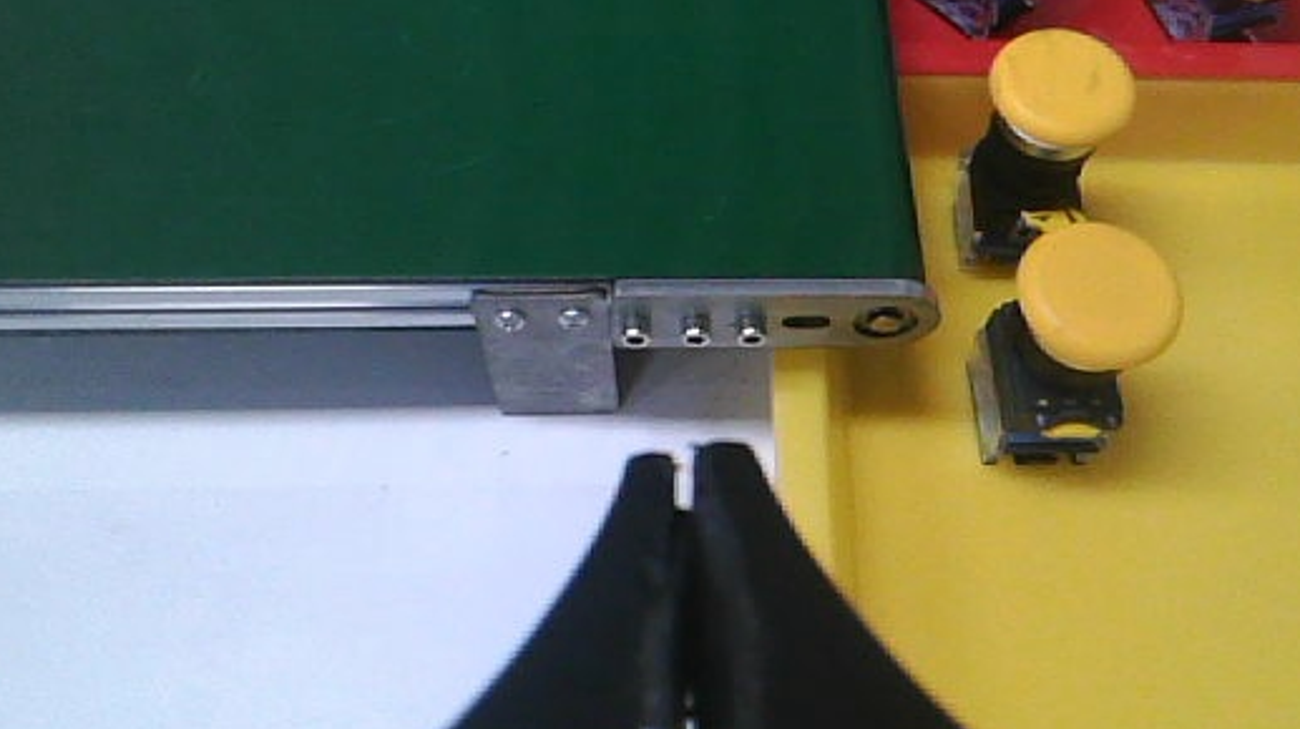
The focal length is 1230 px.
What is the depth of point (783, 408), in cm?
32.3
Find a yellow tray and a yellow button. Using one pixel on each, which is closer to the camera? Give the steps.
Yellow tray: pixel (1223, 627), depth ≈ 32.2 cm
Yellow button: pixel (1100, 297), depth ≈ 28.7 cm
Compare the depths: 28.7 < 32.2
Closer: yellow button
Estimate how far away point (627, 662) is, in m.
0.078
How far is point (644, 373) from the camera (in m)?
0.361
